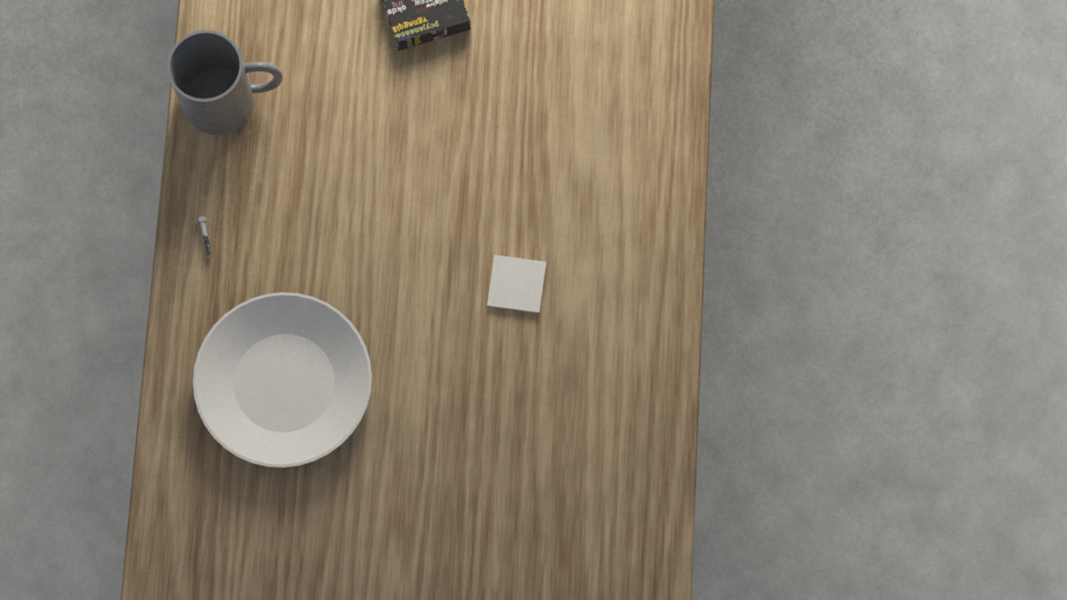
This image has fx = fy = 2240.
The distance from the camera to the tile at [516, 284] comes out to 2.40 m.
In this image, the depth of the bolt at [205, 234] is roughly 2.40 m.
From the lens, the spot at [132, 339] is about 3.10 m away.
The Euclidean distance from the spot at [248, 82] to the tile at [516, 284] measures 0.36 m.
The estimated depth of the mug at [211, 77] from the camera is 2.45 m.
